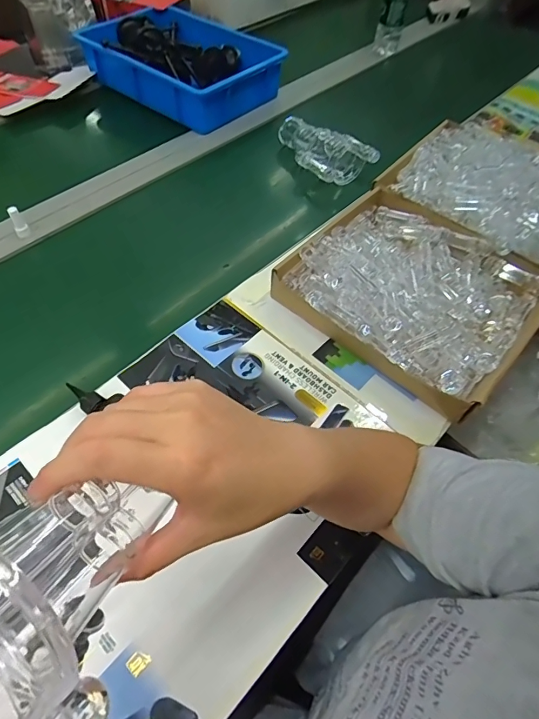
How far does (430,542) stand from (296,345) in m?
0.301

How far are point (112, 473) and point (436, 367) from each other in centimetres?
43.8

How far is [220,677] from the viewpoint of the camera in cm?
38.3

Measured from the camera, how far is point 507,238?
2.021ft

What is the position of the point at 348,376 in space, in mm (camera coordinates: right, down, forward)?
(100, 21, 557)

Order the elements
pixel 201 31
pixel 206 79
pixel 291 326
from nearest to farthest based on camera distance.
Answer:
1. pixel 291 326
2. pixel 206 79
3. pixel 201 31

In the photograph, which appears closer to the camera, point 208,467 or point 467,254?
point 208,467

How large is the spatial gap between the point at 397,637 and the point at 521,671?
4.55 inches

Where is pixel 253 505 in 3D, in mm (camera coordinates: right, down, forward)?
(-8, 75, 226)

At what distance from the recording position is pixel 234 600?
0.419 m

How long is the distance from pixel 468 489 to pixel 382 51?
4.153 ft

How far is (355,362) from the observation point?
563 mm

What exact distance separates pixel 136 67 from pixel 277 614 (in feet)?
3.315

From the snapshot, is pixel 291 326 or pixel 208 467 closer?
pixel 208 467

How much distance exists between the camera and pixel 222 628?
1.331ft

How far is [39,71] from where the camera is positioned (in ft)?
3.454

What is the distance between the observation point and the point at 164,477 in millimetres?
197

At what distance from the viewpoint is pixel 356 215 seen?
2.220 feet

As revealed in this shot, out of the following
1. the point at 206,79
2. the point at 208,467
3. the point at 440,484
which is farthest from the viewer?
the point at 206,79

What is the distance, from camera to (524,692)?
9.22 inches

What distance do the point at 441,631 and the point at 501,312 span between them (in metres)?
0.415

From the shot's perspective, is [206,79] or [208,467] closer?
[208,467]

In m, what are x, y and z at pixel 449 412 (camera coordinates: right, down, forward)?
(0.208, 0.061, 0.512)
